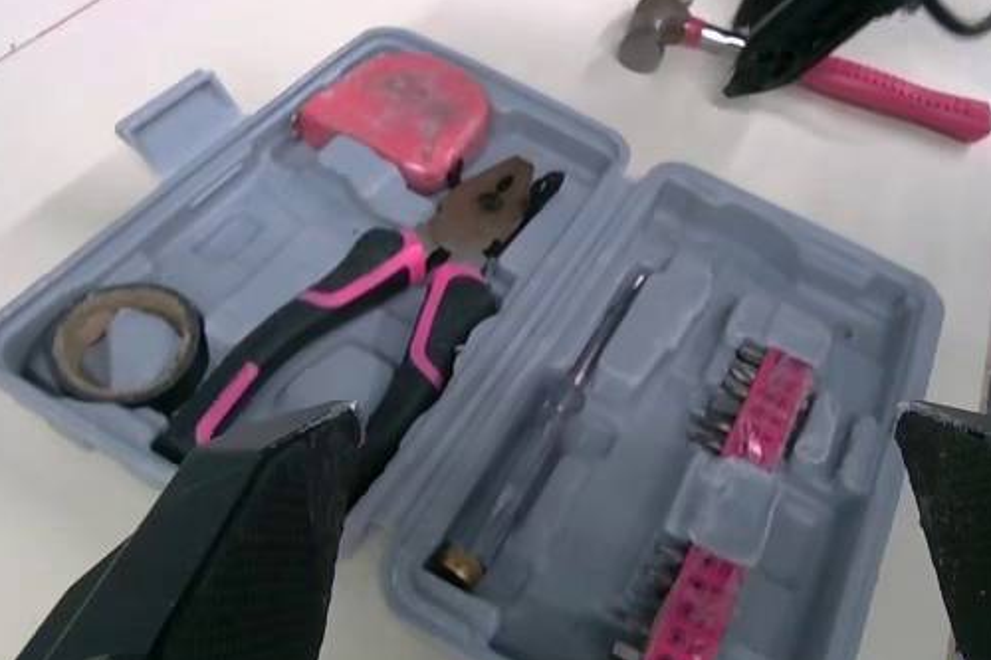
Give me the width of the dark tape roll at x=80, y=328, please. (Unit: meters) 0.044 m
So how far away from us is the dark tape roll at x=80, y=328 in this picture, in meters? 0.222 m
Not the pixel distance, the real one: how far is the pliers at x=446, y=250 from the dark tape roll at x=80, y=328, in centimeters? 11.0 cm
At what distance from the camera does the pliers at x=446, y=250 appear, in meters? 0.255 m
